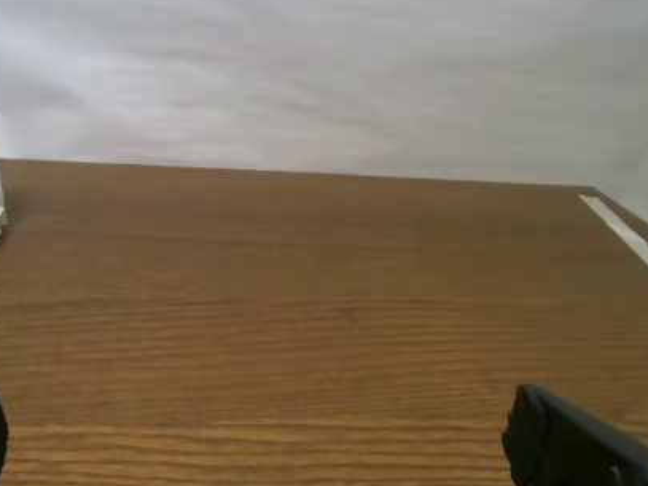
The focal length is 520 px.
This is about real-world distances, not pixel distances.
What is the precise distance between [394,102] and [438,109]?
0.056 m

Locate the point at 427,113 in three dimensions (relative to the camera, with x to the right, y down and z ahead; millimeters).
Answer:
(120, -154, 648)

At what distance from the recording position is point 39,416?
0.915ft

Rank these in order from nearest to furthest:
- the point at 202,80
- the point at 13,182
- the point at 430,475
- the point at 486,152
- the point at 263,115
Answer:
the point at 430,475
the point at 13,182
the point at 202,80
the point at 263,115
the point at 486,152

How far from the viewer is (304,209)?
56.4 centimetres

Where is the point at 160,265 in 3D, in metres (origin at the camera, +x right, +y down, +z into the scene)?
(-0.140, 0.019, 0.432)

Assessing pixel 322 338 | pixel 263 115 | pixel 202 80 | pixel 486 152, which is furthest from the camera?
pixel 486 152

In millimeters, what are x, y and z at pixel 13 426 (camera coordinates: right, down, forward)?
(-175, 103, 270)

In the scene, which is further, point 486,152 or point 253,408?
point 486,152

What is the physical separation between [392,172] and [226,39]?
26.3 cm

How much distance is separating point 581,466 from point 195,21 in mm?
554

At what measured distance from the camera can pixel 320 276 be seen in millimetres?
459

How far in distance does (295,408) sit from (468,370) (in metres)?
0.136

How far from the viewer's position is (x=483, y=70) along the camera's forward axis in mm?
630

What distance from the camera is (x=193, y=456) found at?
0.279m

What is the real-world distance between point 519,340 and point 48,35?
1.735ft

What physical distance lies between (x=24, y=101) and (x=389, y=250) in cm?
41.9

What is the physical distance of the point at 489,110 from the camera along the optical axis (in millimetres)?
660

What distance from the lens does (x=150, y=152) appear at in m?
0.594

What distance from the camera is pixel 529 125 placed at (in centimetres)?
68.0

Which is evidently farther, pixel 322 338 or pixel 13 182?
pixel 13 182

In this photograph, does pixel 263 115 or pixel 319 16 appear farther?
pixel 263 115

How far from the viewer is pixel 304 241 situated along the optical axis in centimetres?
50.7
